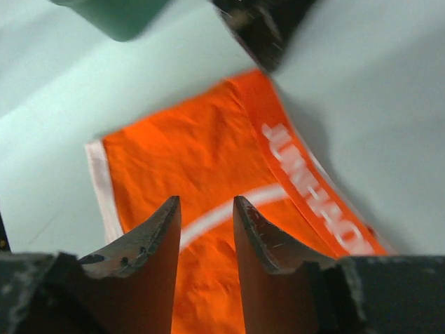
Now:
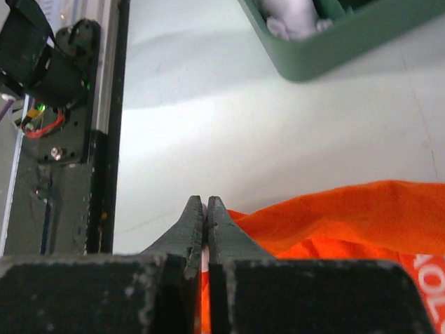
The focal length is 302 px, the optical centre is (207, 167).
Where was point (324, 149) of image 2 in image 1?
[174, 96]
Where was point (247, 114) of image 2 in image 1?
[95, 89]
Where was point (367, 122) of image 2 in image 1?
[203, 55]
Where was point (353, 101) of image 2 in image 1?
[185, 39]
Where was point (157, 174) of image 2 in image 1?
[32, 181]
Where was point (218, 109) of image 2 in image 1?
[68, 93]
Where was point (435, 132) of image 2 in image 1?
hidden
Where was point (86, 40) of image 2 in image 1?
out of view
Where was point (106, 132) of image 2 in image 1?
out of view
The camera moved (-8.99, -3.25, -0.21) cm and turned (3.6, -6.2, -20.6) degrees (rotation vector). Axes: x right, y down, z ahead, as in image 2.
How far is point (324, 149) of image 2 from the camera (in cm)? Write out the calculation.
Match in image 1: (174, 96)
Lens distortion: small
Corrected for the turn = (174, 96) rotated by (-3.6, 6.2, 20.6) degrees = (230, 114)
Disparity in x = 230 - 324 = -94 px
Pixels from centre = 230 - 207 = 23 px
Depth = (focal length · move right - pixels from centre · move ahead) / disparity = (302 · (-8.99) - 23 · (-0.21)) / (-94) = (-2714.98 - (-4.83)) / (-94) = -2710.15 / (-94) = 28.8 cm
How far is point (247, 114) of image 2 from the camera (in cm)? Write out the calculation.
Match in image 1: (95, 89)
Lens distortion: small
Corrected for the turn = (95, 89) rotated by (-3.6, 6.2, 20.6) degrees = (161, 83)
Disparity in x = 161 - 247 = -86 px
Pixels from centre = 161 - 207 = -46 px
Depth = (focal length · move right - pixels from centre · move ahead) / disparity = (302 · (-8.99) - (-46) · (-0.21)) / (-86) = (-2714.98 - 9.66) / (-86) = -2724.64 / (-86) = 31.7 cm
